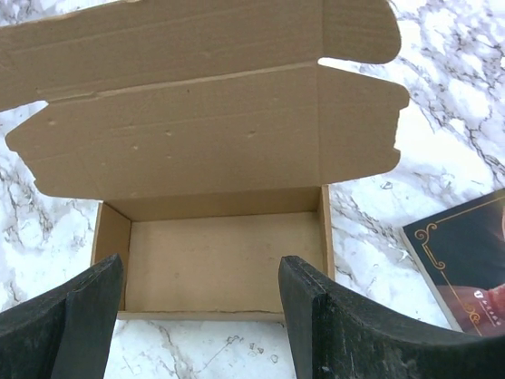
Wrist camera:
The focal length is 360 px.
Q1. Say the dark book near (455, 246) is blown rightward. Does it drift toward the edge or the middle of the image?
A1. the edge

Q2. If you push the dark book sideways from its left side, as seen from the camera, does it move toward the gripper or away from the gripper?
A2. away from the gripper

